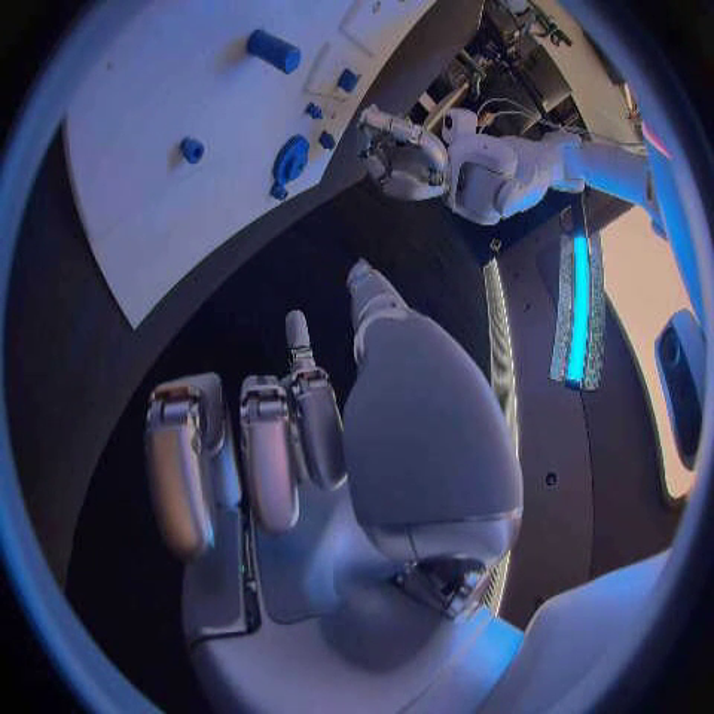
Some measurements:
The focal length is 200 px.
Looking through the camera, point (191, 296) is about nine inches away.
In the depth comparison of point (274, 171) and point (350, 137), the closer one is point (274, 171).
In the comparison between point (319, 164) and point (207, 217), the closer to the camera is point (207, 217).
